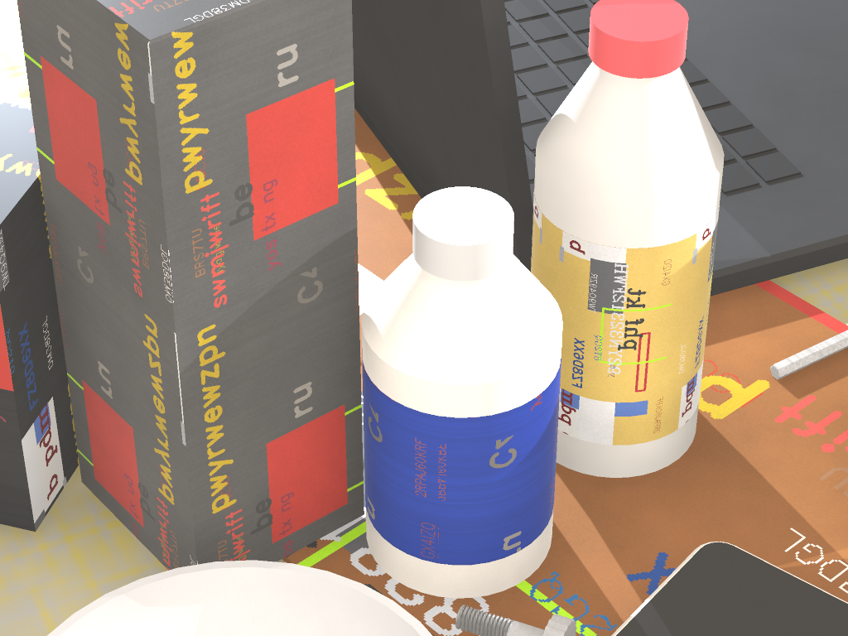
1. Any idea how wide the bottle near (460, 404) is? (in millimeters) A rough figure will do. Number only.
61
2. Say how far the bottle near (460, 404) is from the bolt near (508, 627). (in millimeters) A rough figure will do. Number only.
75
